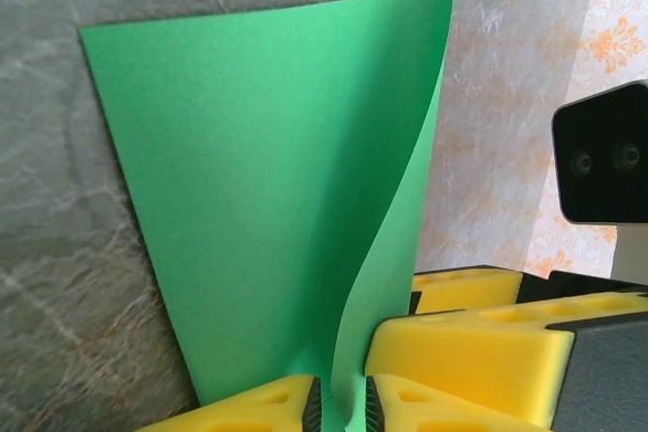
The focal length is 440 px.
<question>To point directly at the plane near <265, 165>, which way does the arm need to shift in the wrist camera view, upward or downward?</question>
<answer>Up.</answer>
<question>Give the horizontal offset in the image from the fingertips to the plane near <265, 165>. Use inches.</question>
<answer>0.6 inches left.</answer>
<question>Guess how far the plane near <265, 165> is from the lens. Use inches.</question>
<answer>3.1 inches.</answer>
